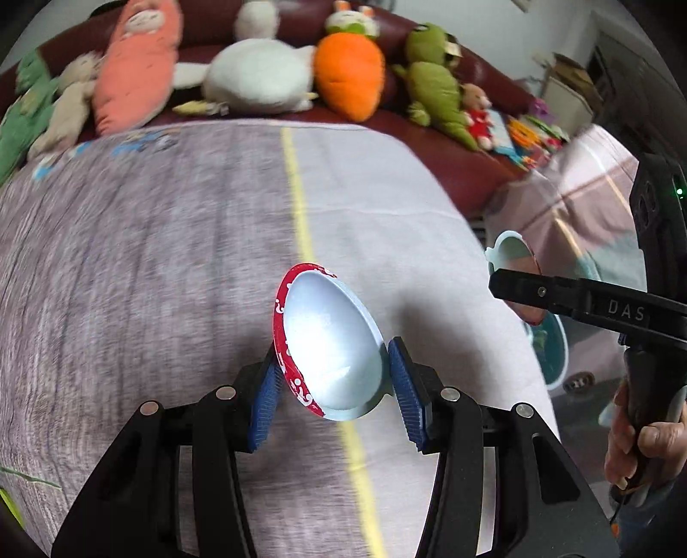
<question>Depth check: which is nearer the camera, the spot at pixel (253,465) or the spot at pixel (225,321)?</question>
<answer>That would be the spot at pixel (253,465).</answer>
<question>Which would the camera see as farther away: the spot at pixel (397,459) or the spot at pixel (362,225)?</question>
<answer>The more distant is the spot at pixel (362,225).</answer>
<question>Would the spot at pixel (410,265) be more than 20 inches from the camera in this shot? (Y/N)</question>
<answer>N</answer>
